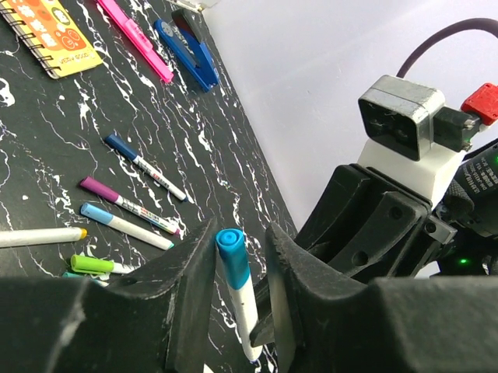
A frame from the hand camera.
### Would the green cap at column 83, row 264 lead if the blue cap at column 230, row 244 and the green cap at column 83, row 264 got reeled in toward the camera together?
No.

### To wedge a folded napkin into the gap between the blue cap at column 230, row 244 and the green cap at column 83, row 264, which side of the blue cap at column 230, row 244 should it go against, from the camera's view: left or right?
Left.

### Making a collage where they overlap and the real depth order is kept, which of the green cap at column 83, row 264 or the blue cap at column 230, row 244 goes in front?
The blue cap.

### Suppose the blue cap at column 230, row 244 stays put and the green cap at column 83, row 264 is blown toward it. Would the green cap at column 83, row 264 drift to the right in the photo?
Yes.

